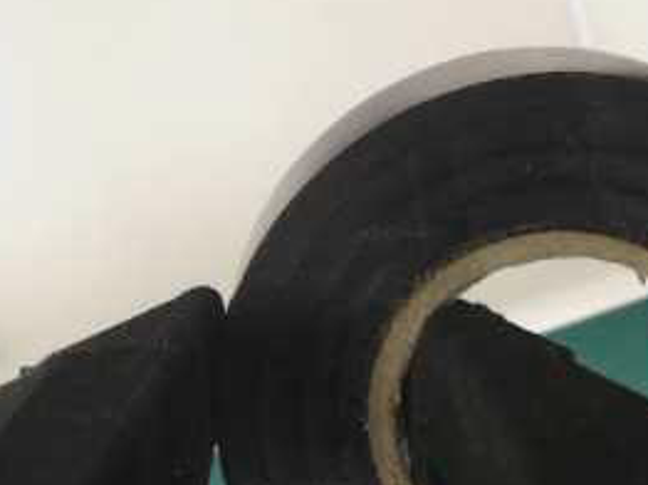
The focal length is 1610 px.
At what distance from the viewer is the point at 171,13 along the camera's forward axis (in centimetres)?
36.7

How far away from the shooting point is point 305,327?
0.501 feet

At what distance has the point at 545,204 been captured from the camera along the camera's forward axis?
151 millimetres

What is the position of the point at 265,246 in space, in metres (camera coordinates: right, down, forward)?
(-0.005, 0.000, 0.151)

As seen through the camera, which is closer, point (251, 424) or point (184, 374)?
point (184, 374)

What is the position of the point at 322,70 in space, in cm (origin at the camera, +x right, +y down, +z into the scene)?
(0.0, -4.0, 37.5)

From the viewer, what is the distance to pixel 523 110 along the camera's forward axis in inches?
5.85

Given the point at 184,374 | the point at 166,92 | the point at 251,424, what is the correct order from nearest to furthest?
the point at 184,374 < the point at 251,424 < the point at 166,92

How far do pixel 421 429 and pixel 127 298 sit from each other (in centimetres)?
25.3

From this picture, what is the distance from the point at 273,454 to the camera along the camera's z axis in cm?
15.5

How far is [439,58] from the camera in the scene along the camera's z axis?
379 millimetres

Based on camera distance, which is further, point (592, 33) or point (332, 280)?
point (592, 33)

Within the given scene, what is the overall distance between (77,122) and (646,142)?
0.237 metres

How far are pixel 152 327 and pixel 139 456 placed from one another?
2.3 cm

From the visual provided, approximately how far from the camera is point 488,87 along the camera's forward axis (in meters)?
0.148

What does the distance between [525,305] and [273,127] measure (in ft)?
0.237

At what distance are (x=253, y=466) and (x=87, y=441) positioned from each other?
0.163 feet

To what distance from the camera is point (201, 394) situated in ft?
0.469

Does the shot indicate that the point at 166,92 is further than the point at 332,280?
Yes

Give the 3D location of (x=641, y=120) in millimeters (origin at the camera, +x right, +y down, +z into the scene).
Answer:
(29, -11, 149)

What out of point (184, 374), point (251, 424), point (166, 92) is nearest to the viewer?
point (184, 374)

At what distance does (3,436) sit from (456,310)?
0.049 m

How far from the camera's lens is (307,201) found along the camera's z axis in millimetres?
150
